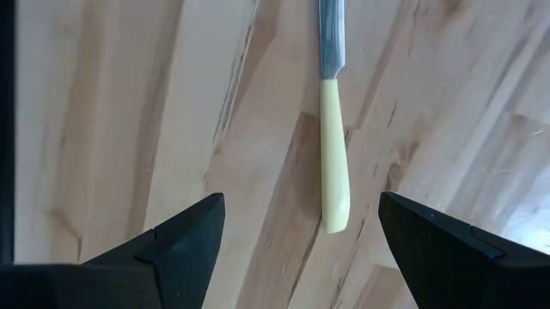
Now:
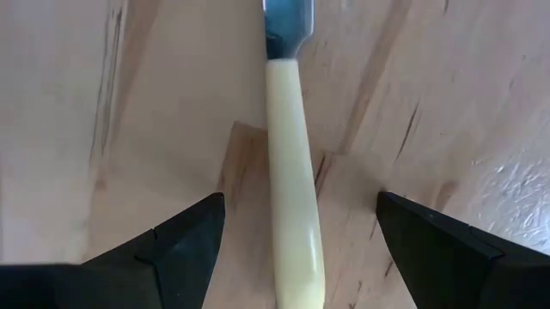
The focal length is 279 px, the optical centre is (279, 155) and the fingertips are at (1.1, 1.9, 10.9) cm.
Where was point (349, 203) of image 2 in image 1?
[362, 156]
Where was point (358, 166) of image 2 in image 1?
[366, 135]
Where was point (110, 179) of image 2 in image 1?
[224, 148]
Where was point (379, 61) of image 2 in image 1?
[377, 78]
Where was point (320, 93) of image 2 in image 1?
[347, 96]
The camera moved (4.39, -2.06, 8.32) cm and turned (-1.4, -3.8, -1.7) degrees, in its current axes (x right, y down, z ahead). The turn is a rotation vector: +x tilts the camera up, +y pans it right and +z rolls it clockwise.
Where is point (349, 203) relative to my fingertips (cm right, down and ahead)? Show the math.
Same point in image 1: (362, 156)
Lens distortion: small
Corrected for the turn = (362, 156) rotated by (1.4, 3.8, 1.7) degrees = (383, 152)
Shift in y = 152 − 203 = -51 px
Pixels from centre = 152 − 155 = -3 px
Depth = (focal length × move down − pixels from centre × move ahead) ÷ shift = (279 × (-2.06) − (-3) × 8.32) ÷ (-51) = (-574.74 − (-24.96)) ÷ (-51) = -549.78 ÷ (-51) = 10.8 cm
Right of the camera = (x − centre x) × depth ÷ focal length = (349 − 279) × 10.8 ÷ 279 = 2.7 cm
Down from the camera = (y − centre y) × depth ÷ focal length = (203 − 155) × 10.8 ÷ 279 = 1.9 cm
Offset = (right, down, depth) − fingertips = (2.7, 1.9, 10.8) − (1.1, 1.9, 10.9) = (1.6, 0.0, -0.1) cm
Between the fingers? yes
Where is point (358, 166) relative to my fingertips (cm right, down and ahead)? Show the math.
Same point in image 1: (366, 135)
Lens distortion: small
Corrected for the turn = (366, 135) rotated by (1.4, 3.8, 1.7) degrees = (388, 131)
Shift in y = 131 − 166 = -35 px
Pixels from centre = 131 − 155 = -24 px
Depth = (focal length × move down − pixels from centre × move ahead) ÷ shift = (279 × (-2.06) − (-24) × 8.32) ÷ (-35) = (-574.74 − (-199.68)) ÷ (-35) = -375.06 ÷ (-35) = 10.7 cm
Right of the camera = (x − centre x) × depth ÷ focal length = (358 − 279) × 10.7 ÷ 279 = 3.0 cm
Down from the camera = (y − centre y) × depth ÷ focal length = (166 − 155) × 10.7 ÷ 279 = 0.4 cm
Offset = (right, down, depth) − fingertips = (3.0, 0.4, 10.7) − (1.1, 1.9, 10.9) = (1.9, -1.5, -0.2) cm
Between the fingers? maybe
